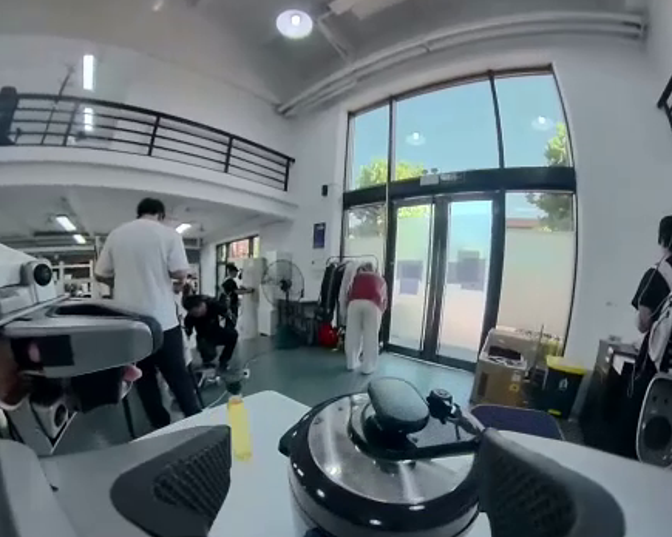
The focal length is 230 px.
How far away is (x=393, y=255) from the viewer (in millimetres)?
4450

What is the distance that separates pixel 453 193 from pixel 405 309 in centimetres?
220.8

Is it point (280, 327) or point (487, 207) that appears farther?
point (280, 327)

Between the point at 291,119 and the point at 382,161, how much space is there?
318.1 centimetres

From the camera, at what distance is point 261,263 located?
595.5cm

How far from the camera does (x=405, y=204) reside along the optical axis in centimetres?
435.1

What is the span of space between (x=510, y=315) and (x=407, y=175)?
3.078 meters

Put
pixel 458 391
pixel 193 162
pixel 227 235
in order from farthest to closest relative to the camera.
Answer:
pixel 227 235 → pixel 193 162 → pixel 458 391

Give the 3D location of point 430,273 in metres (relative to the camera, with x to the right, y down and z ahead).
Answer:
(1.630, 0.057, 3.914)

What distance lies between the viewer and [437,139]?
398.2 cm

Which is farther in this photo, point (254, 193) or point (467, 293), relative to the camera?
point (254, 193)

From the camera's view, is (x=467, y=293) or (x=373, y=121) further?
(x=373, y=121)

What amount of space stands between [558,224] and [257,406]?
4.095 m

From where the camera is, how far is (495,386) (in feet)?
6.986

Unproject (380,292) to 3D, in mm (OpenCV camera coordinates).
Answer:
(650, 338, 3350)

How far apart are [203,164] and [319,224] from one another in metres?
2.759

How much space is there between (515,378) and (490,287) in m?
1.563

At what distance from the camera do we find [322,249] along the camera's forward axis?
525.0 centimetres

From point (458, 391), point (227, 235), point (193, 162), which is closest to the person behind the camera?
point (458, 391)

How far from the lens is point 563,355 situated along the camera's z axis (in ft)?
7.429

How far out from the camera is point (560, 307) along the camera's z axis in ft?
8.111

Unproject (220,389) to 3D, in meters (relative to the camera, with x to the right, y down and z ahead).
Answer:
(-1.421, 1.392, 2.403)

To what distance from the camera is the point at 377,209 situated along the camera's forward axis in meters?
4.762
